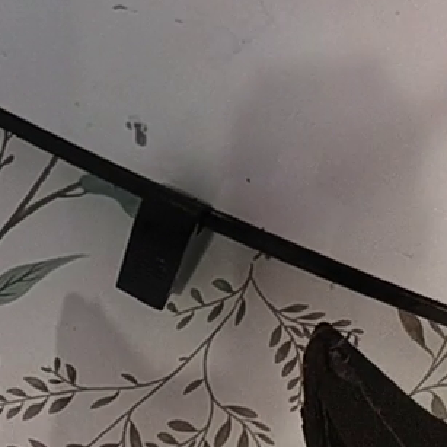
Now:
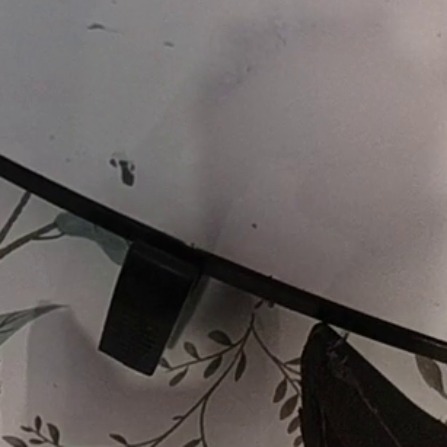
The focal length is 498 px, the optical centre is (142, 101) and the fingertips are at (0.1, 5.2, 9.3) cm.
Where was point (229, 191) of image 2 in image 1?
[229, 150]
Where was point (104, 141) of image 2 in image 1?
[121, 107]
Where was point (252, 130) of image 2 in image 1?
[247, 96]
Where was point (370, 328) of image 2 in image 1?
[356, 281]
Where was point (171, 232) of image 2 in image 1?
[177, 188]
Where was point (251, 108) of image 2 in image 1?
[246, 76]
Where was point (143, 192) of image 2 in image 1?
[154, 152]
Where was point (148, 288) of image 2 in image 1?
[159, 240]
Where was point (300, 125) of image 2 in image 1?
[287, 91]
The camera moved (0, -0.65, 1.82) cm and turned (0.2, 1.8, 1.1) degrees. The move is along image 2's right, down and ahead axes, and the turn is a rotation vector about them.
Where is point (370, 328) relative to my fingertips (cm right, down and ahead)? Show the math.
In image 1: (356, 281)
Lens distortion: too large to triangulate
Estimated depth ≈ 8.3 cm
Right of the camera ≈ 4.5 cm
Down from the camera ≈ 4.4 cm
Offset = (right, down, depth) - fingertips = (4.5, 4.4, 8.3) - (0.1, 5.2, 9.3) = (4.4, -0.8, -1.0) cm
Would the fingertips close on that exact spot? maybe
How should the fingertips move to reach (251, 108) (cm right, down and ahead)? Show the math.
In image 1: (246, 76)
Lens distortion: small
Without the rotation = (246, 76) rotated by (-0.2, -1.8, -1.1) degrees = (229, 76)
Disparity in y = 76 - 108 = -32 px
Pixels from centre = 76 - 101 = -25 px
Depth = (focal length * move down - pixels from centre * move ahead) / disparity = (498 * (-0.65) - (-25) * 1.82) / (-32) = (-323.7 - (-45.5)) / (-32) = -278.2 / (-32) = 8.7 cm
Right of the camera = (x - centre x) * depth / focal length = (251 - 142) * 8.7 / 498 = 1.9 cm
Down from the camera = (y - centre y) * depth / focal length = (108 - 101) * 8.7 / 498 = 0.1 cm
Offset = (right, down, depth) - fingertips = (1.9, 0.1, 8.7) - (0.1, 5.2, 9.3) = (1.8, -5.1, -0.6) cm
Would the fingertips close on that exact spot? no
